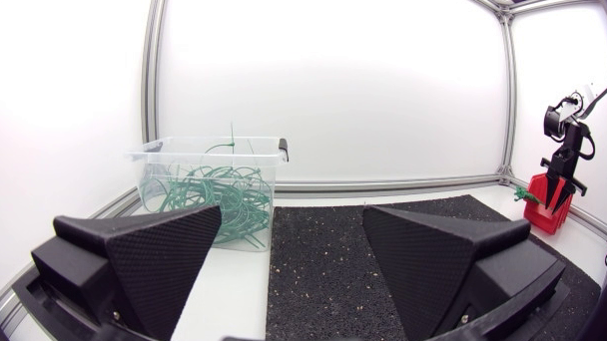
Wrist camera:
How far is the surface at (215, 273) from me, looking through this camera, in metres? 0.301
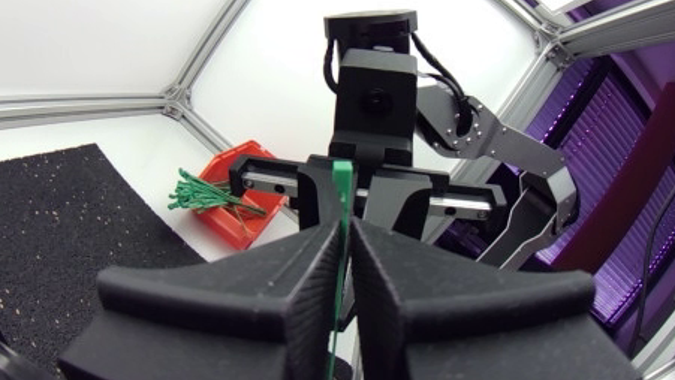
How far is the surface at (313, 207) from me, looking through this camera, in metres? 0.175
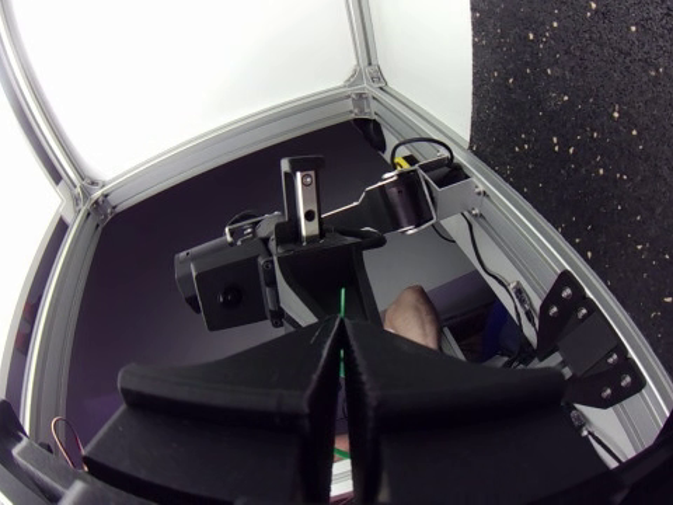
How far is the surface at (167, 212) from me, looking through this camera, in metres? 1.642
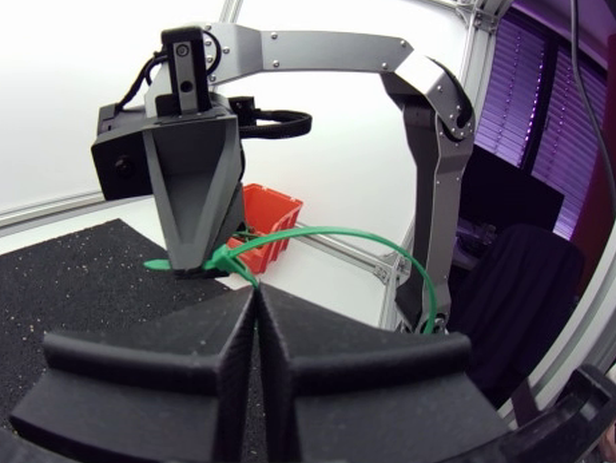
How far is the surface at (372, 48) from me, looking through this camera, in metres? 0.230
